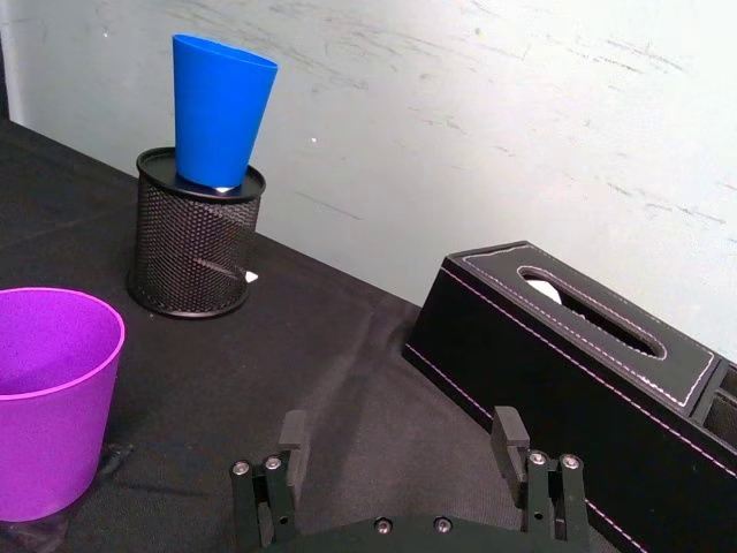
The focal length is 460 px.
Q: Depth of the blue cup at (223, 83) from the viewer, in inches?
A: 10.2 in.
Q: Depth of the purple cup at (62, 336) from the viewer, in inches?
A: 7.6 in.
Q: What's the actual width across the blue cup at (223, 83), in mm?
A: 51 mm.
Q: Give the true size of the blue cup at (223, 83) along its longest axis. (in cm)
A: 9.4 cm.
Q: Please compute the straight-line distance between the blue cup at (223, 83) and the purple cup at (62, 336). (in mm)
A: 160 mm.
